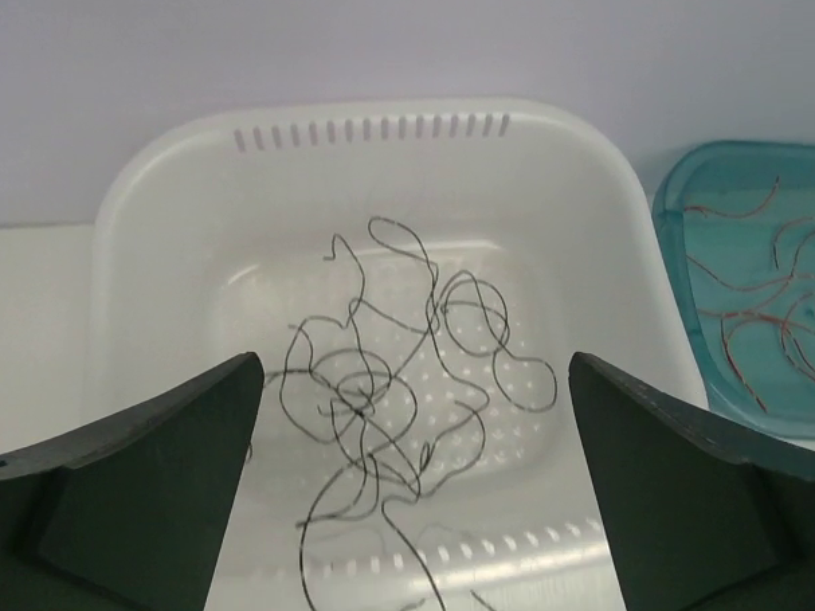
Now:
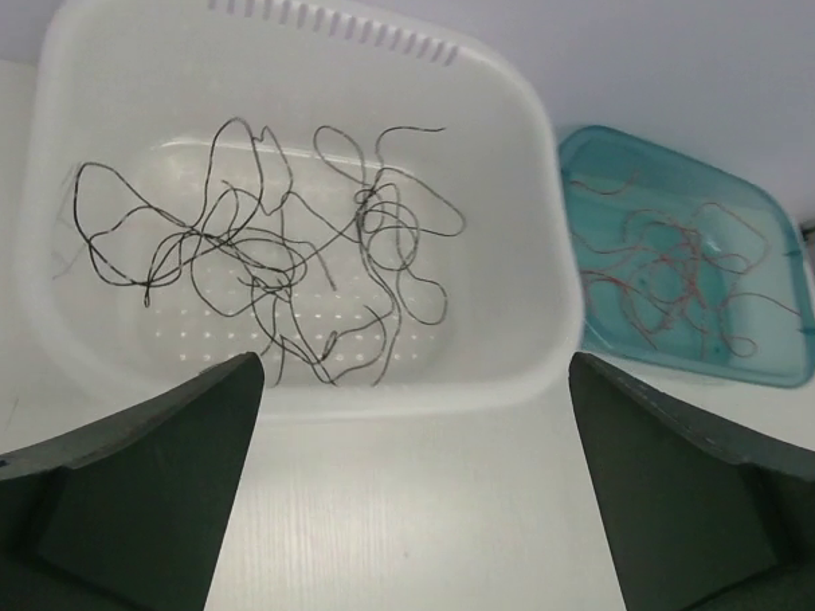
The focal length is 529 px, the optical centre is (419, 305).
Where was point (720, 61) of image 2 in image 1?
out of view
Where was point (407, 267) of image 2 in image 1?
[504, 347]
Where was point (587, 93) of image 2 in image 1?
[687, 113]
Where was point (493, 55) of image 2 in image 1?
[553, 112]
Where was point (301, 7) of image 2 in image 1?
[328, 125]
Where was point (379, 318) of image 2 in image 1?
[475, 413]
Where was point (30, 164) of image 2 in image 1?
[89, 363]
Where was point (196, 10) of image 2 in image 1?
[229, 156]
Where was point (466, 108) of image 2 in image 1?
[534, 173]
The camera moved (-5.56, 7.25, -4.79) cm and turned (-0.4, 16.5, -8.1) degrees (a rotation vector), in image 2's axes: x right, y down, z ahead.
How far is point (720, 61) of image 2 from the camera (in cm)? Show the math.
Match in image 1: out of view, so can't triangulate
Depth by eye ≈ 46.7 cm
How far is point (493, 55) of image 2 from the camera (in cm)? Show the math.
Match in image 1: (553, 112)
Lens distortion: small
Without the rotation = (553, 112) rotated by (0.4, -16.5, 8.1) degrees = (424, 125)
Shift in y = 125 − 55 = 70 px
Pixels from centre = 125 − 305 = -180 px
Depth = (focal length × move down − pixels from centre × move ahead) / shift = (529 × 7.25 − (-180) × (-4.79)) / 70 = (3835.25 − 862.2) / 70 = 2973.05 / 70 = 42.5 cm
